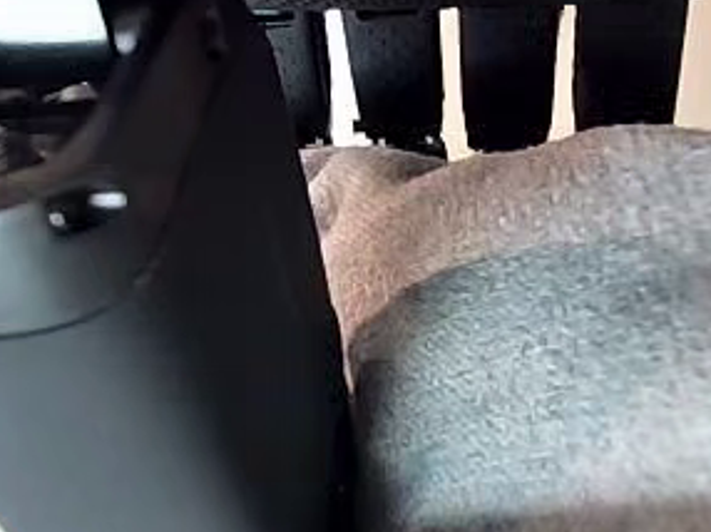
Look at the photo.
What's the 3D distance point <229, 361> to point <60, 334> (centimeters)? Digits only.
1.3
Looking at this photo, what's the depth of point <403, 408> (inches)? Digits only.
3.3
